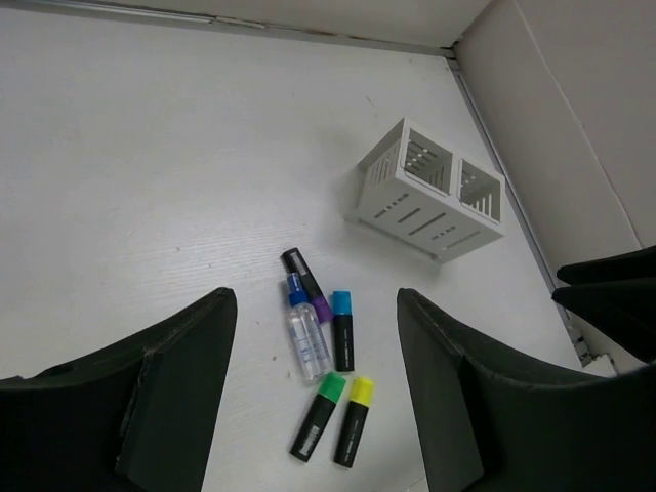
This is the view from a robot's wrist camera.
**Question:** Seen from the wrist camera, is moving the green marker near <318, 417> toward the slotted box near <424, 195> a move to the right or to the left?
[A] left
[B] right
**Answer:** [B]

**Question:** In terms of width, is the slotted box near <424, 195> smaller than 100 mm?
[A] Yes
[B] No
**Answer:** [B]

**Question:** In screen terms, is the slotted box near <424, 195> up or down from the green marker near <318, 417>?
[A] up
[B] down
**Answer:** [A]

